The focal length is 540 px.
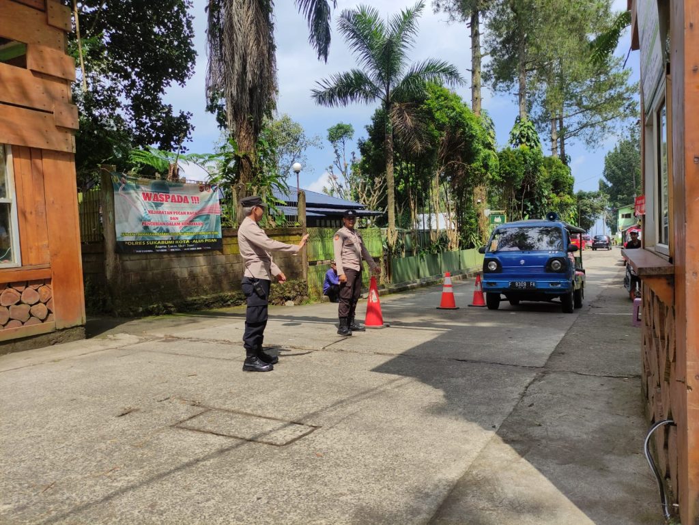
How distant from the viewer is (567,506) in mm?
2908

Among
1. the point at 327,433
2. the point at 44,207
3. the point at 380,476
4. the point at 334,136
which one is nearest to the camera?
the point at 380,476

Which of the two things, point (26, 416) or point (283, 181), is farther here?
point (283, 181)

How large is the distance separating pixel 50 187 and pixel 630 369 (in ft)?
24.6

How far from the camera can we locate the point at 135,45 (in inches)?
799

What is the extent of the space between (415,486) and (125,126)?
1979cm

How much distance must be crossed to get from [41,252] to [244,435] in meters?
4.71

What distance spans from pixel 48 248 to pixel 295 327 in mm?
3765

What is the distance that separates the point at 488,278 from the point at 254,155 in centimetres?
598

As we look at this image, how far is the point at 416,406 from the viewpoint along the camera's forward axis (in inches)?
182

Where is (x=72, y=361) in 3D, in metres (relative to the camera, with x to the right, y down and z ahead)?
(-3.28, 1.17, 6.36)

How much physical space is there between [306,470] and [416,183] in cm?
1886

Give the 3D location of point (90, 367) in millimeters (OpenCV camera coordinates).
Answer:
(-2905, 1179, 6031)

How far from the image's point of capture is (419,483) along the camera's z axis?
3195 mm

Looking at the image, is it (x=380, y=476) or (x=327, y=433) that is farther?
(x=327, y=433)

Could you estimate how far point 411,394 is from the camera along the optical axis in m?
4.95

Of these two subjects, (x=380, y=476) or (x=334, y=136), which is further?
(x=334, y=136)

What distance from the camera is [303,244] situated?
610 centimetres

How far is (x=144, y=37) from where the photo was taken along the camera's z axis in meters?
20.2

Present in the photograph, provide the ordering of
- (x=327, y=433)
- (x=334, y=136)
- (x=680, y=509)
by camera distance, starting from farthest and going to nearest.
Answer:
1. (x=334, y=136)
2. (x=327, y=433)
3. (x=680, y=509)

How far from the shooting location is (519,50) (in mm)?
31094

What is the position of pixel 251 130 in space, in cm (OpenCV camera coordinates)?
(-228, -309, 1254)

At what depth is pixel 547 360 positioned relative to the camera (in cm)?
633
